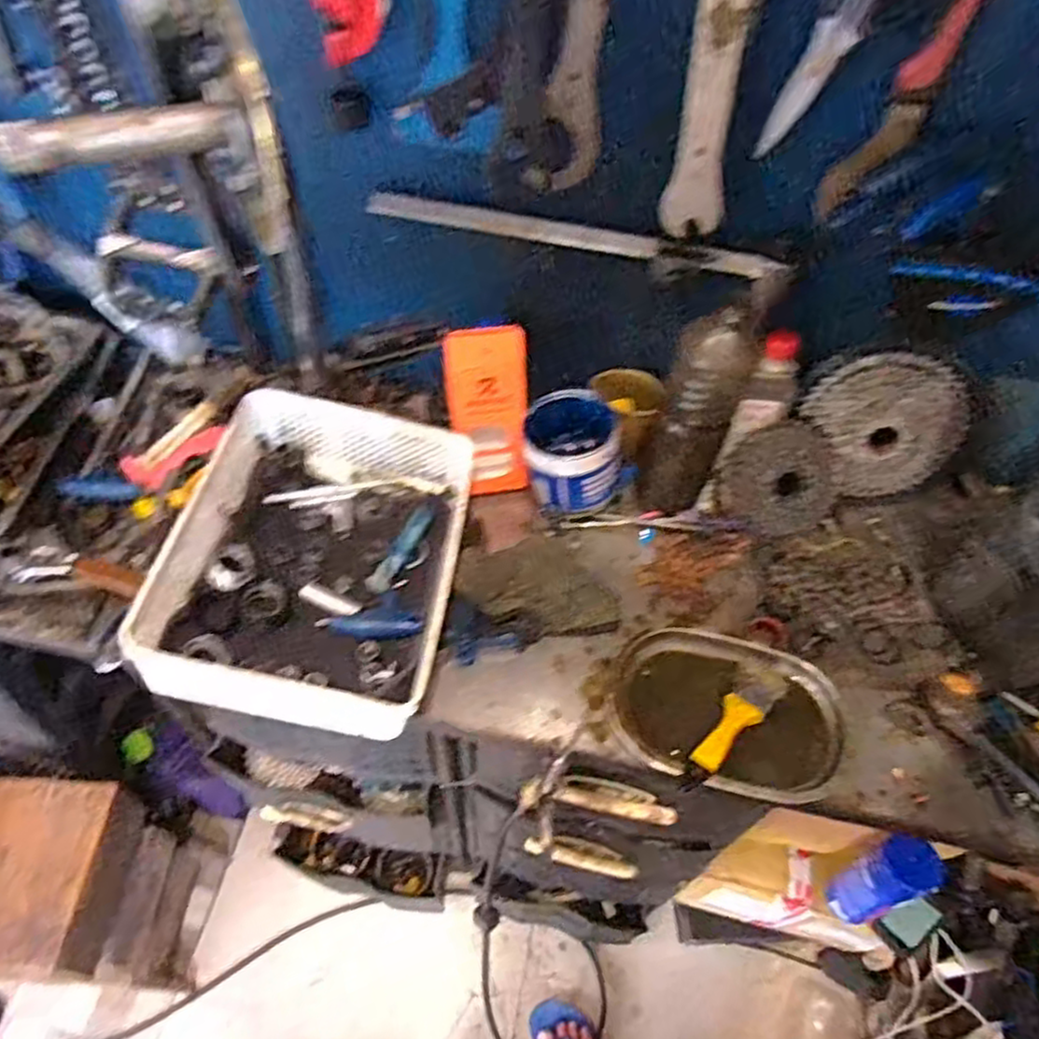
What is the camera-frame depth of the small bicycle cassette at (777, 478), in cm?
78.8
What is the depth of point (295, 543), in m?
0.658
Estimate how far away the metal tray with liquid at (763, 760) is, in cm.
68.6
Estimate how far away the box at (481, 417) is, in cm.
78.7
